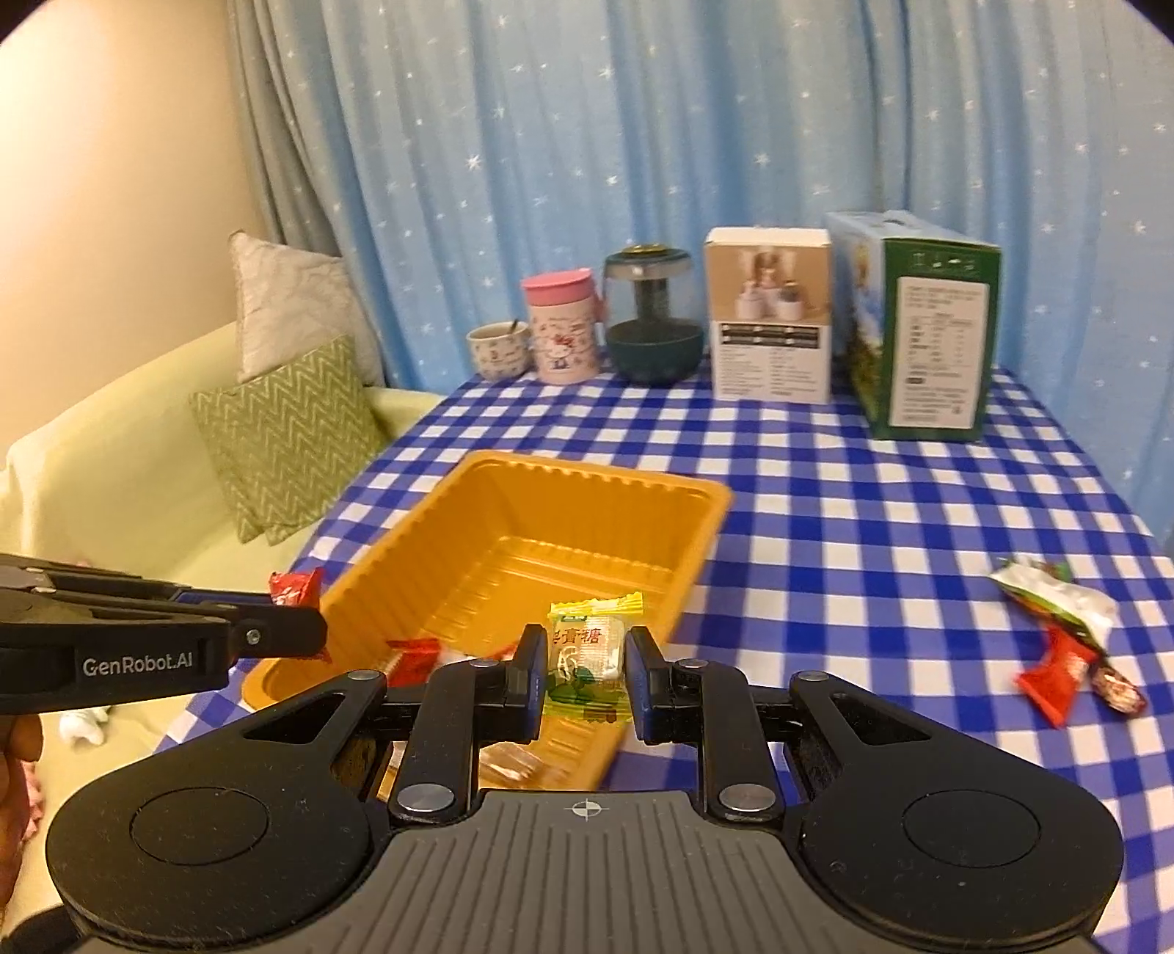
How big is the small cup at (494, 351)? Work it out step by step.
Physical span ≈ 8.2 cm
Edge pixels: (471, 356), (529, 345)
Apparent span = √((529 − 471)² + (356 − 345)²) = 59 px
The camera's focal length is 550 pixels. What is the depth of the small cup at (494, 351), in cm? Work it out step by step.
Distance = focal length × physical span ÷ apparent span = 550 × 8.2 ÷ 59 = 76.4 cm
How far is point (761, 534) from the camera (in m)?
0.415
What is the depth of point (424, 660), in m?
0.326
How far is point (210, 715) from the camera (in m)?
0.327
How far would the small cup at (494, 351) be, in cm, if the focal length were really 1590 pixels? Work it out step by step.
Distance = focal length × physical span ÷ apparent span = 1590 × 8.2 ÷ 59 = 221.0 cm
